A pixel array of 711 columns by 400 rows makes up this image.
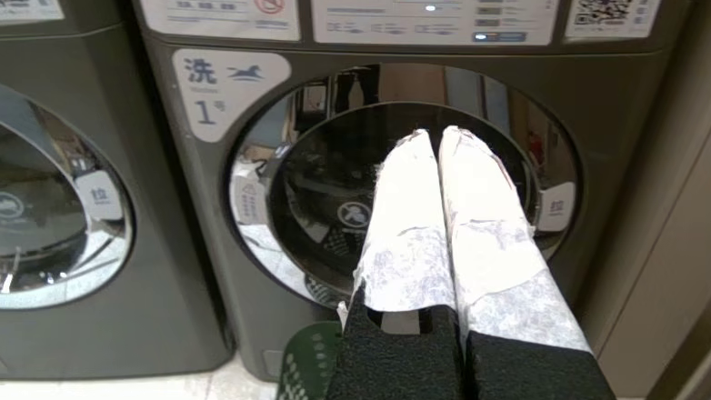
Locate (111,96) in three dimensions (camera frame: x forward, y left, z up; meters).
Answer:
(0.820, 0.334, 0.143)

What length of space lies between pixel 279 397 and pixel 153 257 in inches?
12.88

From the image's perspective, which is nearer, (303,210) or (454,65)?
(454,65)

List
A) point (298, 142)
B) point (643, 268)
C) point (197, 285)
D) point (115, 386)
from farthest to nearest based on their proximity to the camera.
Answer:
point (115, 386) → point (197, 285) → point (643, 268) → point (298, 142)

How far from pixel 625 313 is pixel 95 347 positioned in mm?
1041

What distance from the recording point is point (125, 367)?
1.305 m

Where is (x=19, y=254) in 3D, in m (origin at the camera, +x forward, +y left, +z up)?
(1.047, 0.575, -0.091)

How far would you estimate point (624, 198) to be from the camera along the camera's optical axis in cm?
94.6

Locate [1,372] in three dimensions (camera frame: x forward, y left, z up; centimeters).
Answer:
(130.7, 75.0, -36.3)

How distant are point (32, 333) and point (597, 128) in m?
1.107

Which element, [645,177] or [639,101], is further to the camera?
[645,177]

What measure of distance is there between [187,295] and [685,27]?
945mm

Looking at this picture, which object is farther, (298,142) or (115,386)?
(115,386)

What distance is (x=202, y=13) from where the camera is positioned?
2.251ft

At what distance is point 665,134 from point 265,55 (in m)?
0.576

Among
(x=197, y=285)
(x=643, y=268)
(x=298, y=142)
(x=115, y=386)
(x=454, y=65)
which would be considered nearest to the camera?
(x=454, y=65)

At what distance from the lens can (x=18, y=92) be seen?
0.804m

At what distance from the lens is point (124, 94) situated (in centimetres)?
82.6

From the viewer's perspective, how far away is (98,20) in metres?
0.745

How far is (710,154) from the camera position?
0.786 metres

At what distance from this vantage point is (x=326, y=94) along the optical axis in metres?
0.759

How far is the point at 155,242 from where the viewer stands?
1.030 metres

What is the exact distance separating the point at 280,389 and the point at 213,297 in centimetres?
25.5
